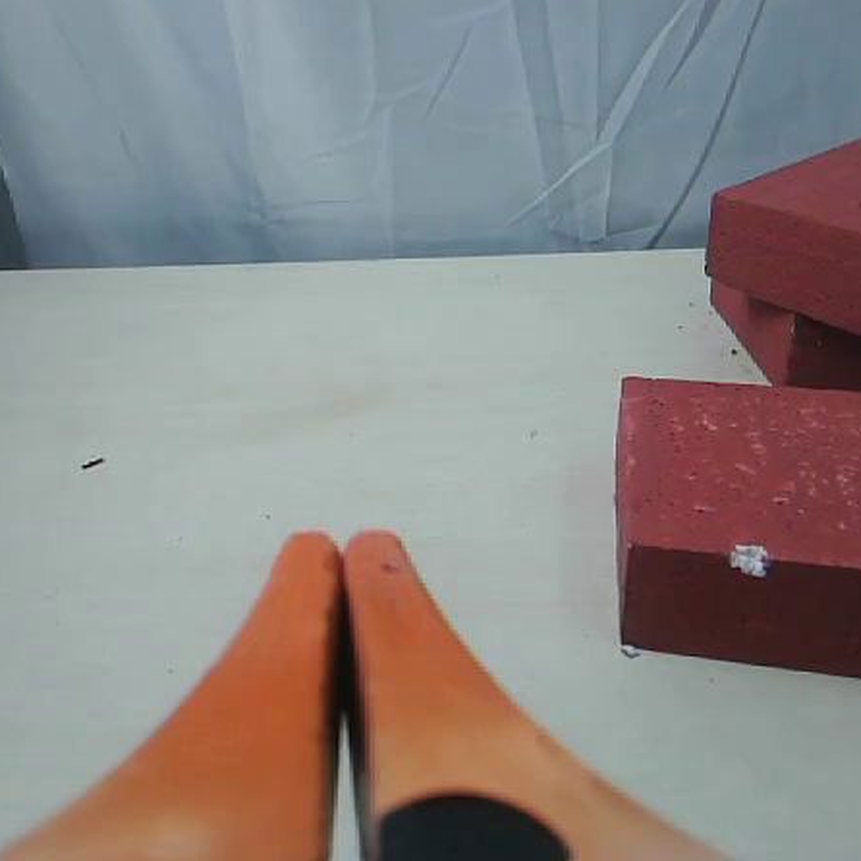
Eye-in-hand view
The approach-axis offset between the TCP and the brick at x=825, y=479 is 22.5cm.
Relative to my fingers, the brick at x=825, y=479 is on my right.
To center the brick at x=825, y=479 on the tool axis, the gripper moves 18.7cm to the right and 10.1cm down.
